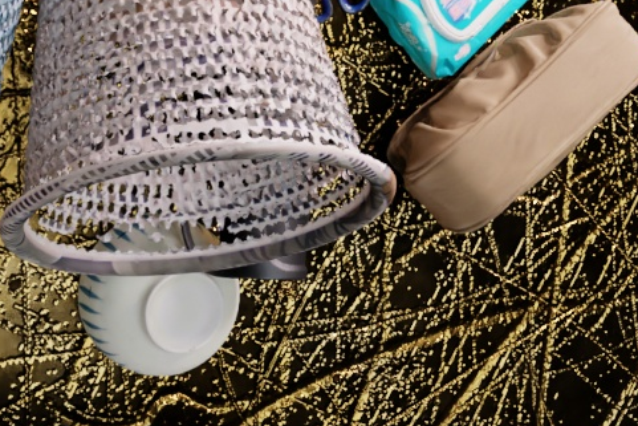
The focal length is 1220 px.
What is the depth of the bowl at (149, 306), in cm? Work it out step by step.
Edges: (77, 299), (240, 299)
Actual size ≈ 11.5 cm
Apparent size = 240 − 77 = 163 px
Depth = focal length × actual size ÷ apparent size = 1220 × 11.5 ÷ 163 = 86.1 cm
